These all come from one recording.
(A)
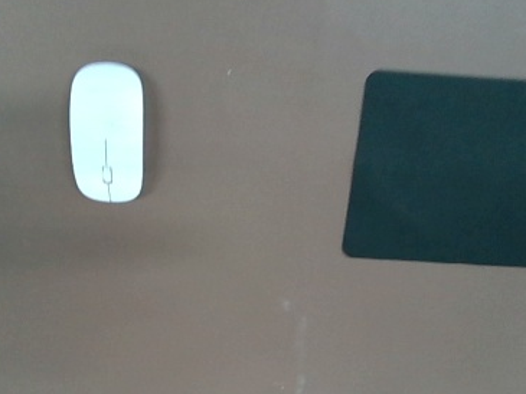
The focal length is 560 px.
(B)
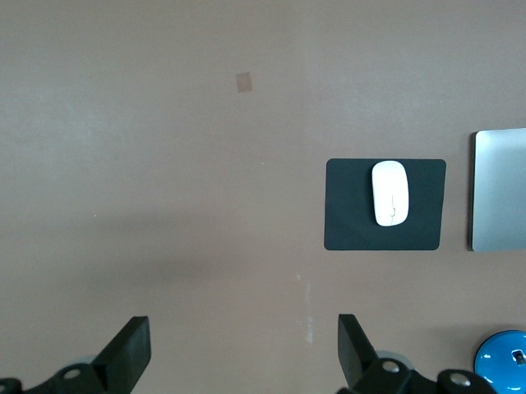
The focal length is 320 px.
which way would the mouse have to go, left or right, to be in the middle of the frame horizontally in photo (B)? left
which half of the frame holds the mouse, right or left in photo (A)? left
